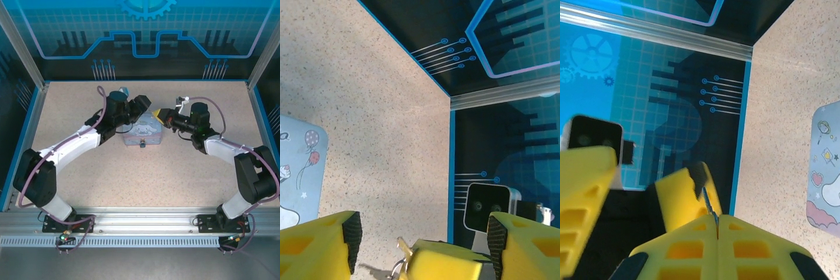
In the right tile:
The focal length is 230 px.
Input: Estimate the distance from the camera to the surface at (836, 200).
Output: 203 mm
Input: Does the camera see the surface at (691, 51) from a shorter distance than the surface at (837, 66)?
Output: no
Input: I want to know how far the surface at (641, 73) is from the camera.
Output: 736 mm
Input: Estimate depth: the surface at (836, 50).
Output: 333 mm
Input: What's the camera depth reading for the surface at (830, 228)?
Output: 205 mm
